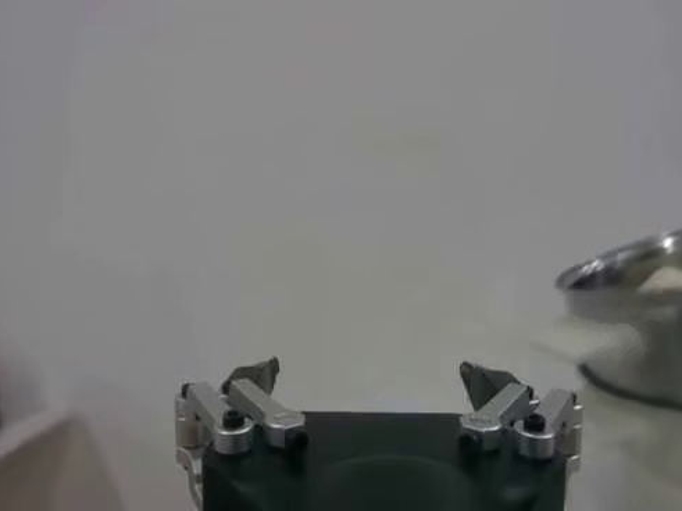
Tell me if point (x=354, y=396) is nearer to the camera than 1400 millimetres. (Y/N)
Y
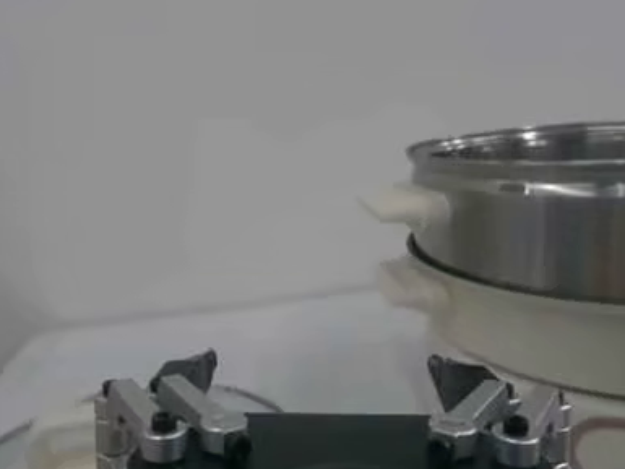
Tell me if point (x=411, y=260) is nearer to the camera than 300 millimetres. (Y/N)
N
